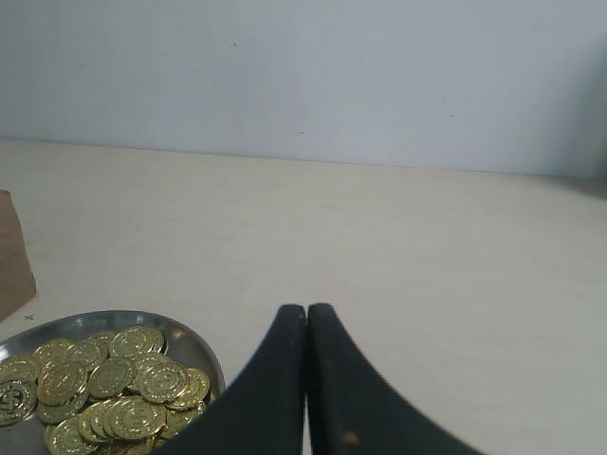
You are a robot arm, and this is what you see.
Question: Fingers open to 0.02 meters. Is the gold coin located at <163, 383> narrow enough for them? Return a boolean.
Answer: False

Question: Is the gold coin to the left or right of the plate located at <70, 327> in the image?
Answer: Right

